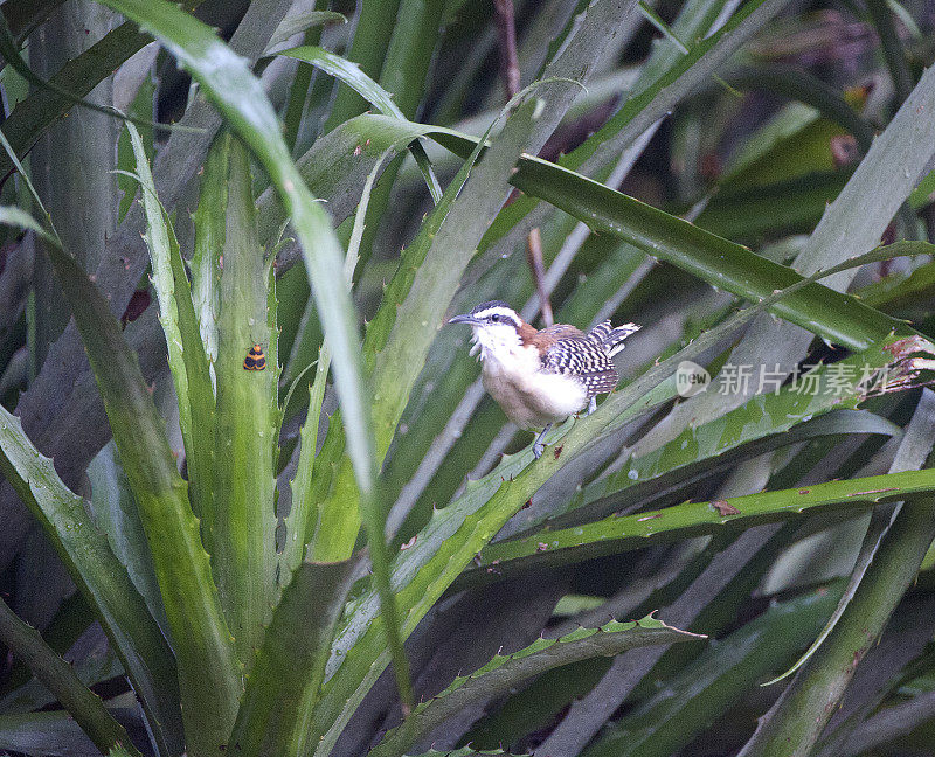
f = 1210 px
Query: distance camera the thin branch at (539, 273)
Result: approx. 87.4 cm
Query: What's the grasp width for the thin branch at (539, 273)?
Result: approx. 0.9 cm
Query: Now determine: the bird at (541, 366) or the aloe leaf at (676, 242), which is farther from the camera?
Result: the bird
